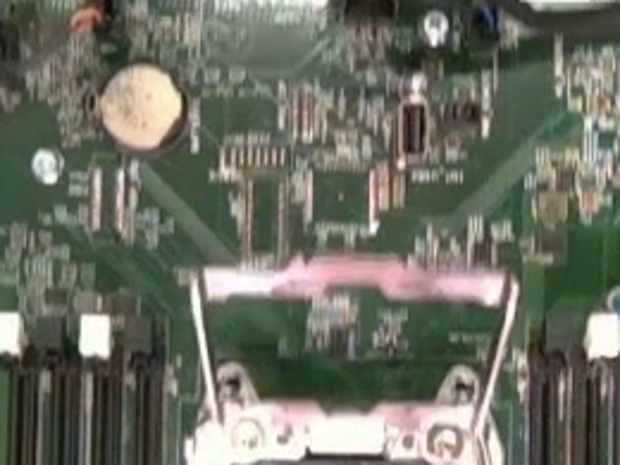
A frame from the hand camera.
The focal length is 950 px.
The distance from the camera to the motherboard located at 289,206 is 23.1 centimeters.
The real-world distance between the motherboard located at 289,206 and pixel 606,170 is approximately 7.8 centimeters.
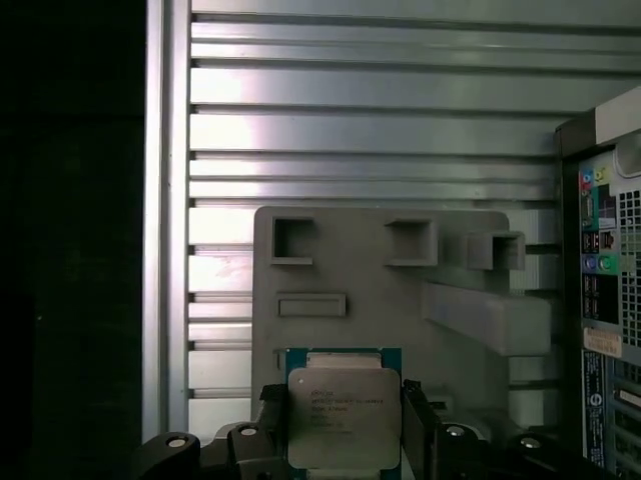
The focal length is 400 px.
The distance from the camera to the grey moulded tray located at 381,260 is 33.4 centimeters.
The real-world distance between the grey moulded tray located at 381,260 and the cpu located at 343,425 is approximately 19.8 centimeters.
